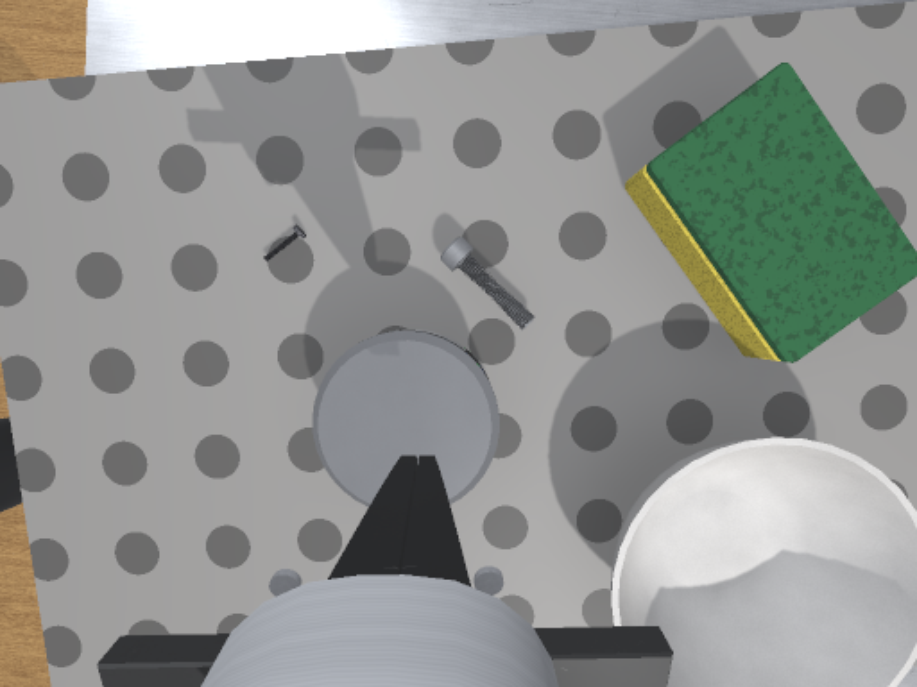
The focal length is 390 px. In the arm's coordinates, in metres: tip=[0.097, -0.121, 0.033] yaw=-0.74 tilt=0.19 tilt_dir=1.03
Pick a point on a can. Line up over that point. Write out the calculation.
Can: at (405, 412)
Where the gripper would land: (428, 437)
Offset right in the picture ≈ -0.010 m
Offset up in the picture ≈ 0.011 m
Picture right, in the arm's axes = (cos(yaw), sin(yaw)) = (cos(-0.74), sin(-0.74)) = (0.738, -0.674)
Picture up, in the arm's axes = (-sin(yaw), cos(yaw)) = (0.674, 0.738)
Move = offset right × picture right + offset up × picture up = -0.010 × (0.738, -0.674) + 0.011 × (0.674, 0.738) = (0.000, 0.015) m
Target = tip + move = (0.097, -0.121) + (0.000, 0.015) = (0.097, -0.106) m
Distance to move = √(0.000² + 0.015²) = 0.015 m
Already lined up (within 0.02 m)? 0.015 < 0.02, so yes
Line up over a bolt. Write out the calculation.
Bolt: at (462, 260)
Where the gripper would land: (428, 437)
Offset right in the picture ≈ 0.015 m
Offset up in the picture ≈ 0.080 m
Picture right, in the arm's axes = (cos(yaw), sin(yaw)) = (cos(-0.74), sin(-0.74)) = (0.738, -0.674)
Picture up, in the arm's axes = (-sin(yaw), cos(yaw)) = (0.674, 0.738)
Move = offset right × picture right + offset up × picture up = 0.015 × (0.738, -0.674) + 0.080 × (0.674, 0.738) = (0.065, 0.049) m
Target = tip + move = (0.097, -0.121) + (0.065, 0.049) = (0.162, -0.072) m
Distance to move = √(0.065² + 0.049²) = 0.081 m
Already lined up (within 0.02 m)? 0.081 ≥ 0.02, so no
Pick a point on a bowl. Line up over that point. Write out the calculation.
Bowl: at (772, 568)
Where the gripper would land: (428, 437)
Offset right in the picture ≈ 0.179 m
Offset up in the picture ≈ -0.079 m
Picture right, in the arm's axes = (cos(yaw), sin(yaw)) = (cos(-0.74), sin(-0.74)) = (0.738, -0.674)
Picture up, in the arm's axes = (-sin(yaw), cos(yaw)) = (0.674, 0.738)
Move = offset right × picture right + offset up × picture up = 0.179 × (0.738, -0.674) + (-0.079) × (0.674, 0.738) = (0.079, -0.179) m
Target = tip + move = (0.097, -0.121) + (0.079, -0.179) = (0.176, -0.300) m
Distance to move = √(0.079² + (-0.179)²) = 0.196 m
Already lined up (within 0.02 m)? 0.196 ≥ 0.02, so no
